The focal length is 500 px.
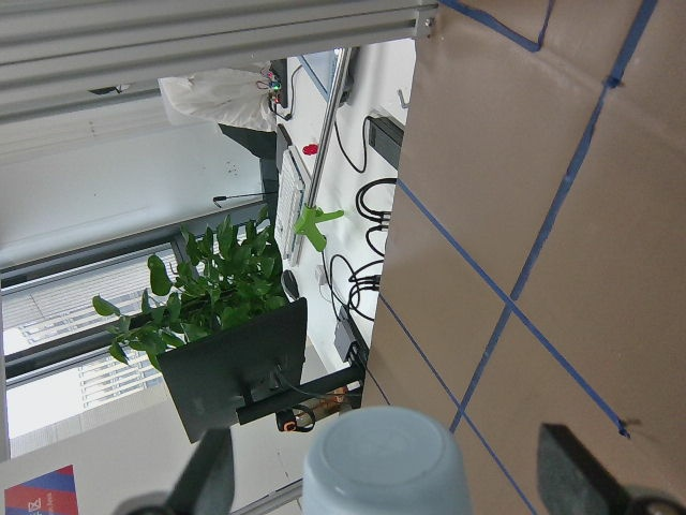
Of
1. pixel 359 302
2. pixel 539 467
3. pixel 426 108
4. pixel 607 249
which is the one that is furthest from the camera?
pixel 359 302

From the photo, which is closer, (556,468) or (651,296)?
(556,468)

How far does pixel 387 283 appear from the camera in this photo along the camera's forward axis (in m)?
0.81

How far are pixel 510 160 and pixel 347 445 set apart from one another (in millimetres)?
369

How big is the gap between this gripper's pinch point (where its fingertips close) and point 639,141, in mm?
308

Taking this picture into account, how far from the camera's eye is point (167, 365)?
95.5 centimetres

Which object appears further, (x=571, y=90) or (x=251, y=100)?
(x=251, y=100)

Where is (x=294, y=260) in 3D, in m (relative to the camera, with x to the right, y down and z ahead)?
(-0.167, 0.017, 1.513)

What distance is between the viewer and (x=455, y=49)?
49.4 cm

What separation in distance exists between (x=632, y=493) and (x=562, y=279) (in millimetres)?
213

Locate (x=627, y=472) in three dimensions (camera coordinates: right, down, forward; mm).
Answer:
(260, 203, 460)

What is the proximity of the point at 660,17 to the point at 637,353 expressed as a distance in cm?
25.5

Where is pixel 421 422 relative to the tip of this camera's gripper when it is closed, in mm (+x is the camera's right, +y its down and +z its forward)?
(17, 3, 28)

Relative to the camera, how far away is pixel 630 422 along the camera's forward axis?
43.9 centimetres

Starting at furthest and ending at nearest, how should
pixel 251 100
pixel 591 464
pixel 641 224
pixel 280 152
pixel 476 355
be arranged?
pixel 251 100 > pixel 280 152 > pixel 476 355 > pixel 641 224 > pixel 591 464

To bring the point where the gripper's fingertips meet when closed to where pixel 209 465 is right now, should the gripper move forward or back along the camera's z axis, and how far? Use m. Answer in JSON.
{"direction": "back", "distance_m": 0.037}

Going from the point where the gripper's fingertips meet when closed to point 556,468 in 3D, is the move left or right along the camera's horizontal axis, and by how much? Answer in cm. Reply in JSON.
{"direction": "right", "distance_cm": 4.4}

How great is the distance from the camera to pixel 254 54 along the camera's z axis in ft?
1.44

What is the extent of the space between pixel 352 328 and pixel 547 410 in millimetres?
700

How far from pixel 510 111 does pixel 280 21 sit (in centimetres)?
22.1

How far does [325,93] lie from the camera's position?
0.93 m

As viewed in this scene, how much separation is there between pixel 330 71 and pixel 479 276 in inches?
19.22

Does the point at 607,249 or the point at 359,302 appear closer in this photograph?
the point at 607,249

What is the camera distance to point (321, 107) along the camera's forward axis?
3.353 ft

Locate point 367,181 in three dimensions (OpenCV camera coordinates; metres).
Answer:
(0.034, -0.137, 0.932)

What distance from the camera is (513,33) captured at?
421mm

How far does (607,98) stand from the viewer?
0.36 metres
